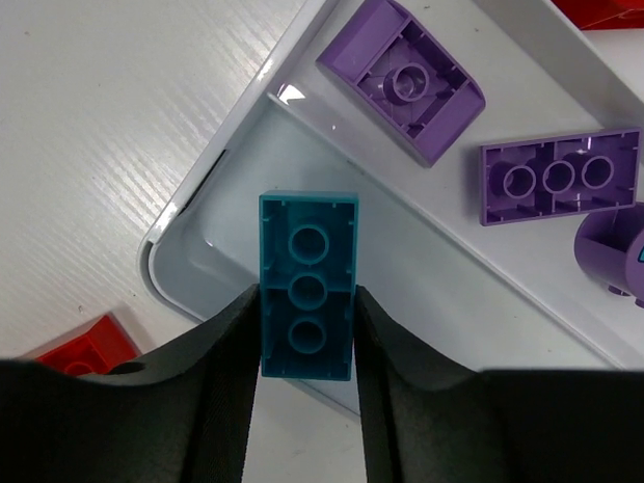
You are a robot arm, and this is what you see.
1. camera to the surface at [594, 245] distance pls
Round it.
7 inches
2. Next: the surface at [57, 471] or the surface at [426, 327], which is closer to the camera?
The surface at [57, 471]
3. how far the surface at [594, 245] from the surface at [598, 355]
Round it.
3 inches
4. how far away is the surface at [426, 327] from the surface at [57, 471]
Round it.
7 inches
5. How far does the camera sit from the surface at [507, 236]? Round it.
7 inches
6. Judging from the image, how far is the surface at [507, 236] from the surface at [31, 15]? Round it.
9 inches
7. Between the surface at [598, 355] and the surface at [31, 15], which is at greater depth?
The surface at [598, 355]
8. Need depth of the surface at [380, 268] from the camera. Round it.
7 inches
